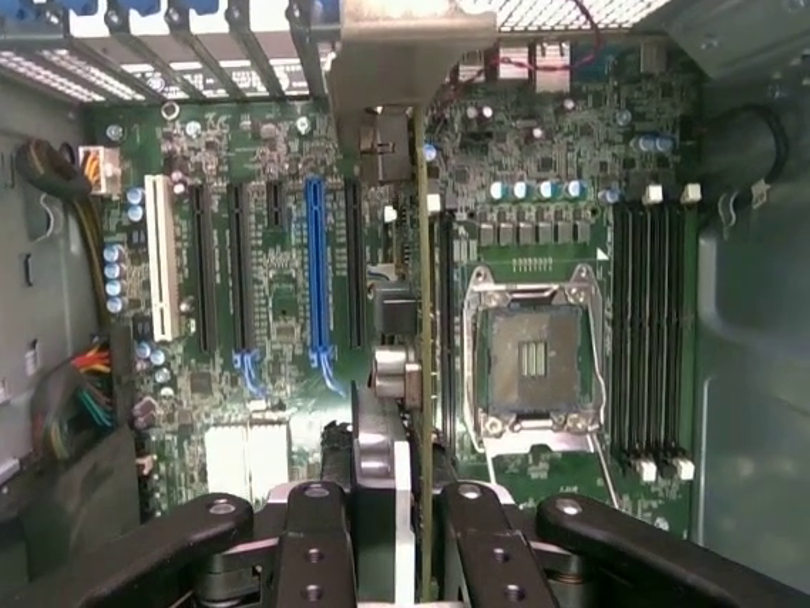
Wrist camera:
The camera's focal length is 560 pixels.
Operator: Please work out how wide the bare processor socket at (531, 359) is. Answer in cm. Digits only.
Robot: 7.3
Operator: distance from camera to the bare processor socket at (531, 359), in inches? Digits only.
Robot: 12.0
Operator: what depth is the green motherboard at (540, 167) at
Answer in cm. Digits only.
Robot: 29.8
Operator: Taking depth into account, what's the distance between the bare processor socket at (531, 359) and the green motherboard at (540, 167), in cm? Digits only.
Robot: 10.4
